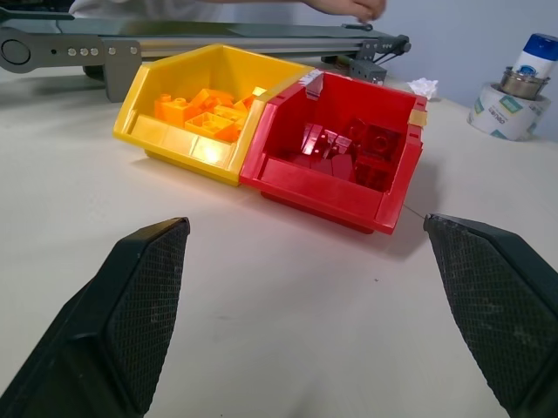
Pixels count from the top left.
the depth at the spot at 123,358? Estimated at 61 mm.
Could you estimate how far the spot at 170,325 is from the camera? About 84 mm from the camera.
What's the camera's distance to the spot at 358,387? Its depth is about 166 mm.
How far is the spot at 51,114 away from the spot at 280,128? Approximately 245 mm.
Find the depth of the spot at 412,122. That's 285 mm.
